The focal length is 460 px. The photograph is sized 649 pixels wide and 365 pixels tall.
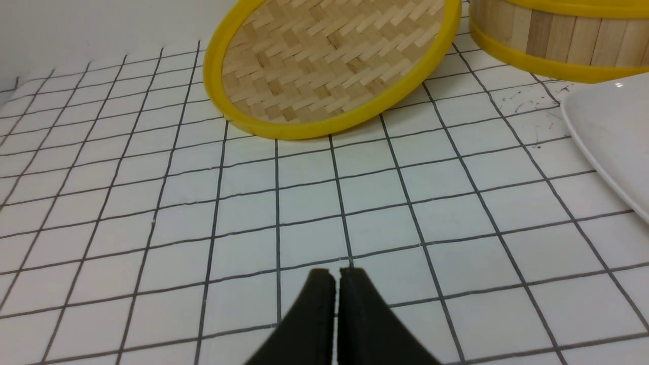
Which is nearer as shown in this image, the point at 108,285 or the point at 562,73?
the point at 108,285

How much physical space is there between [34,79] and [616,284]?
25.41 inches

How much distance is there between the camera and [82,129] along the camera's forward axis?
466 millimetres

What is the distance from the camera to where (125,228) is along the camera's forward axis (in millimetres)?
345

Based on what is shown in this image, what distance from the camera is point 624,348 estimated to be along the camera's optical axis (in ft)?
0.73

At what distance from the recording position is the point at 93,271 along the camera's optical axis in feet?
1.04

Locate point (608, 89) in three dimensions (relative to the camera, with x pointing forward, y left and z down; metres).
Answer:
(0.347, -0.213, -0.075)

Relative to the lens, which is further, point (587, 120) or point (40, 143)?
point (40, 143)

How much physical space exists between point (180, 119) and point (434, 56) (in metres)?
0.25

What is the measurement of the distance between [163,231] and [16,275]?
10.6cm

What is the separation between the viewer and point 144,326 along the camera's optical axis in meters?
0.28

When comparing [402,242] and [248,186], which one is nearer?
[402,242]

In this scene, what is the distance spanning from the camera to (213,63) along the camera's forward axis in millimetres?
478

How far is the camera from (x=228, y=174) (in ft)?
1.23

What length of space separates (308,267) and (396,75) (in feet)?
0.63

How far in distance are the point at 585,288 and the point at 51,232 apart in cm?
36.9

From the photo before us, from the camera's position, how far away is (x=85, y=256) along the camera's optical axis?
0.33 meters

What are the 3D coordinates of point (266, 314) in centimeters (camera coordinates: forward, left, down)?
(27.0, 3.5, 7.4)

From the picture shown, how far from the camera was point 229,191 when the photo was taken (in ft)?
1.18

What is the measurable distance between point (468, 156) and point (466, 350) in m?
0.16

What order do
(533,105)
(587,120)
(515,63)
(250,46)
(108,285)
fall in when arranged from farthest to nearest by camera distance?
1. (250,46)
2. (515,63)
3. (533,105)
4. (587,120)
5. (108,285)

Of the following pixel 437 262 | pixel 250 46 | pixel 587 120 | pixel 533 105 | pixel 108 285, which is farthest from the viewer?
pixel 250 46

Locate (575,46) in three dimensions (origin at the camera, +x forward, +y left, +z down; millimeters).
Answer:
(379, -205, -117)
